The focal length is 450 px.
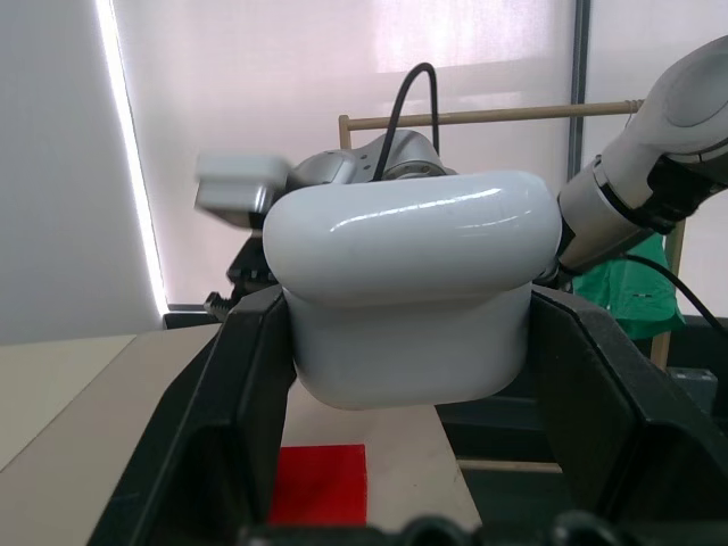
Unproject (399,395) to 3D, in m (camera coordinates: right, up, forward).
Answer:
(0.007, -0.025, 0.093)

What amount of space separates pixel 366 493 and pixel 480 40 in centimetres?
104.4

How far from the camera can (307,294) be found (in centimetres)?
7.9

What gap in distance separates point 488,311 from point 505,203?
2.2 centimetres

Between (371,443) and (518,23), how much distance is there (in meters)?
1.027

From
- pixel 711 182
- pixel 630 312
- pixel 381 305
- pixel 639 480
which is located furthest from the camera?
pixel 630 312

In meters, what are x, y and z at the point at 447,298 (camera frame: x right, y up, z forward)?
(0.015, -0.004, 0.082)

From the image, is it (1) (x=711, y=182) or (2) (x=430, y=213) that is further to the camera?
(1) (x=711, y=182)

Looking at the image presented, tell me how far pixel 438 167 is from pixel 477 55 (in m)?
0.906

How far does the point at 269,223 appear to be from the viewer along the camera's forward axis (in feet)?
0.264

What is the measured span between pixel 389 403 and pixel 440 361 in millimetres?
15

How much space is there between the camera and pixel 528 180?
0.079 metres

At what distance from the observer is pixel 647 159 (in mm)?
277

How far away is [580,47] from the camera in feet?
3.320

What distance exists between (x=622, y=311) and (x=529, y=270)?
89.1cm

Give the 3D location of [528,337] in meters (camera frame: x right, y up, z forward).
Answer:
(0.034, -0.013, 0.095)

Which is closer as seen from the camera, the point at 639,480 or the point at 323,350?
the point at 639,480

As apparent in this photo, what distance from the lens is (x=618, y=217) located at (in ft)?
1.007

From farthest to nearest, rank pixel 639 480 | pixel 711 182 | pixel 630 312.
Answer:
pixel 630 312
pixel 711 182
pixel 639 480

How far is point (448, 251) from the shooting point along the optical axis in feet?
0.246

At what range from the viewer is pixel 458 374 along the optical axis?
0.091 m

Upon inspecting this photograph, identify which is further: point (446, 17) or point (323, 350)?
point (446, 17)

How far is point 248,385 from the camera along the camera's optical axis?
0.065 m
